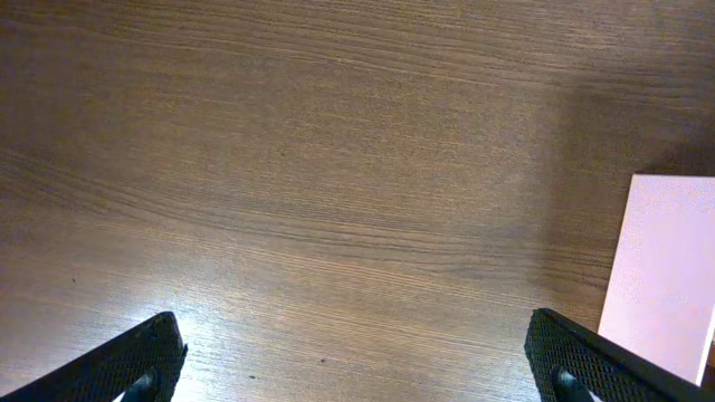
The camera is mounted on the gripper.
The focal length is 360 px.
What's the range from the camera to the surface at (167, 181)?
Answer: Maybe 0.35 m.
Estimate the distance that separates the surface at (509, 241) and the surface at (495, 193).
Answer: 0.04 m
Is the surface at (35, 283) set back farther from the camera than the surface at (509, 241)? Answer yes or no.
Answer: Yes.
